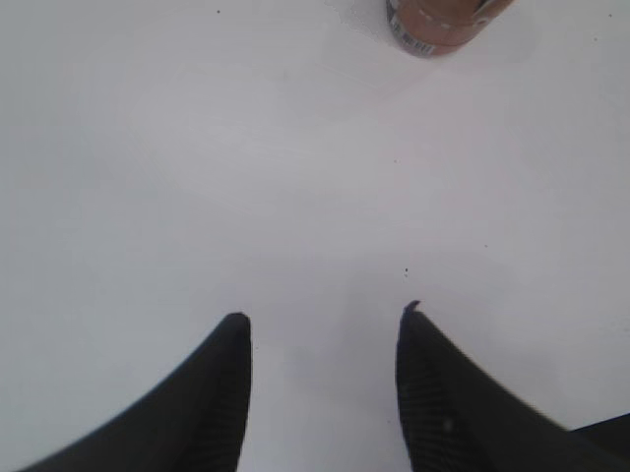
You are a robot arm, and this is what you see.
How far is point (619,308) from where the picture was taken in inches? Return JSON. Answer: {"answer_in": 11.9}
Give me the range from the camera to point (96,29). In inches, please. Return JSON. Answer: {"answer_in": 11.2}
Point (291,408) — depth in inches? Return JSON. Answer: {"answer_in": 11.9}
